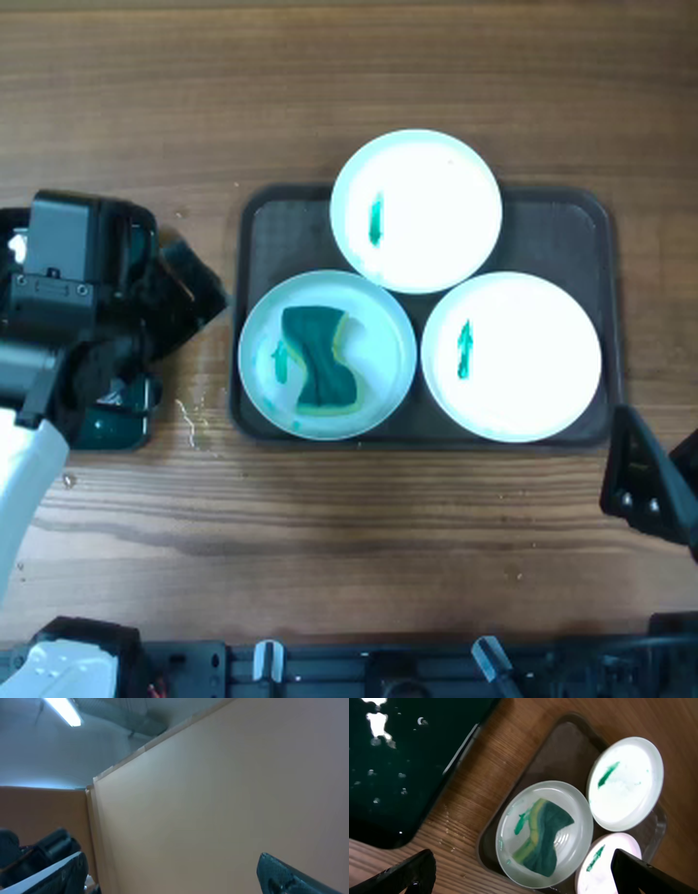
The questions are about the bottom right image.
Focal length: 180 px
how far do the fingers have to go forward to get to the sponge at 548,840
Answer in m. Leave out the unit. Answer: 0.171
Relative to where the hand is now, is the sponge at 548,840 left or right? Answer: right
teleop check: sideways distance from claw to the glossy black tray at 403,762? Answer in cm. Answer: left 15.0
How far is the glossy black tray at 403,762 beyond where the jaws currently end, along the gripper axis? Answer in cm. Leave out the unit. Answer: 14.5
